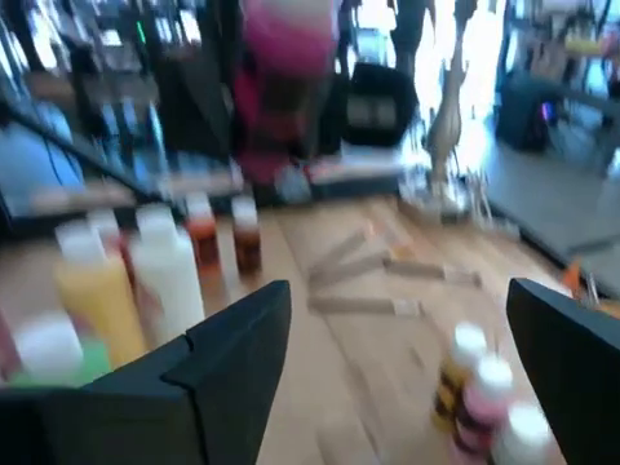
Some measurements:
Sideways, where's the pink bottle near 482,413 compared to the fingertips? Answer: 2.9 inches to the right
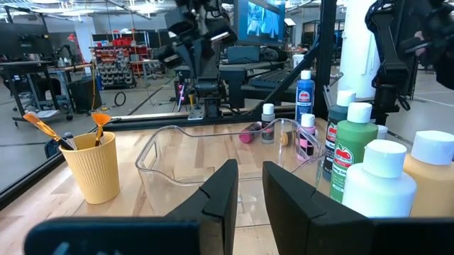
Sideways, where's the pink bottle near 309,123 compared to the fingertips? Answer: 6.4 inches to the right
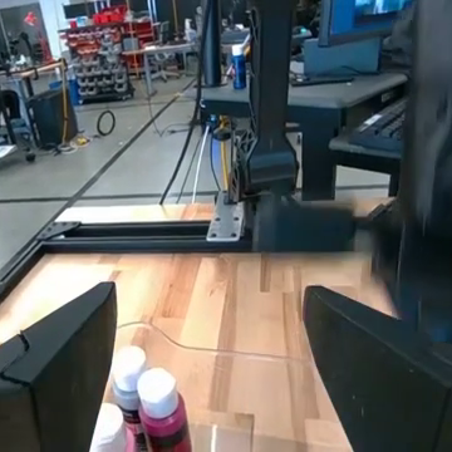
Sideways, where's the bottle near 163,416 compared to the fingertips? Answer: 0.7 inches to the left
